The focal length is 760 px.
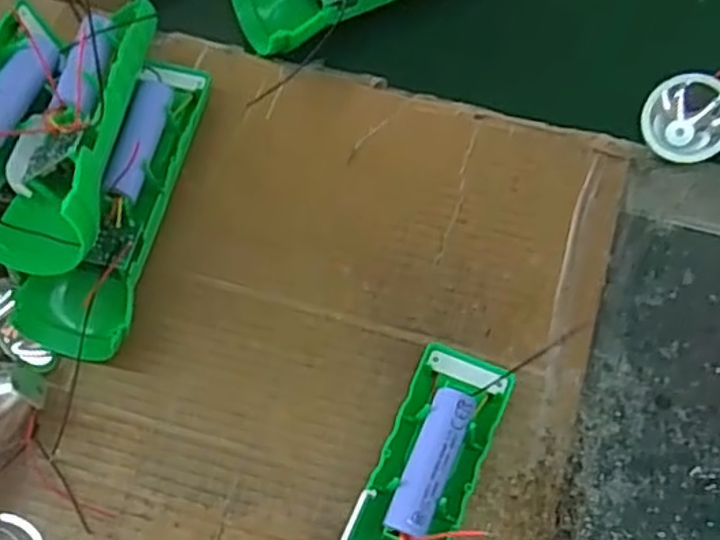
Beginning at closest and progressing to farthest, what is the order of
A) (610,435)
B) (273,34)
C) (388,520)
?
(388,520) < (610,435) < (273,34)

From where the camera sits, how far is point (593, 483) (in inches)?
13.19

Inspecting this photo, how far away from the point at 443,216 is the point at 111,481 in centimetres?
20.2

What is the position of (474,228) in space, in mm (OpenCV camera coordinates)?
(56, -18, 383)

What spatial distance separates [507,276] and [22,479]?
0.243 metres

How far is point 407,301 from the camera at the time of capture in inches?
14.58

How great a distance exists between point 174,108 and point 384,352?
0.162 metres

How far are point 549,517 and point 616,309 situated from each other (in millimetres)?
108

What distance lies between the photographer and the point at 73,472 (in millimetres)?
321

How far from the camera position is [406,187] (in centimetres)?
39.8

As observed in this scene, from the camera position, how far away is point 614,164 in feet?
1.292

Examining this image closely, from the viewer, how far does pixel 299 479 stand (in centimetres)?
33.3

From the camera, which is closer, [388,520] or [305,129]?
[388,520]

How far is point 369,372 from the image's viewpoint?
0.355 meters

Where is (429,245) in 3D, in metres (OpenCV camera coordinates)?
(0.034, -0.010, 0.381)

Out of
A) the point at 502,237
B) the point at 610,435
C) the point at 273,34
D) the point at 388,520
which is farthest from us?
the point at 273,34

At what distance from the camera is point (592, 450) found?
341 millimetres

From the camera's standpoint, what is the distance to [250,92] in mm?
421

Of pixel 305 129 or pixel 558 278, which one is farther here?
pixel 305 129

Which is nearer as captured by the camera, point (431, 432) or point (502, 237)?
point (431, 432)

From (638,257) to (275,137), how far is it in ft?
0.634

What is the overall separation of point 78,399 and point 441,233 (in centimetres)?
18.9

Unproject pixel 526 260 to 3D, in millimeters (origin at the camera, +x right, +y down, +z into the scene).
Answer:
(80, -3, 376)
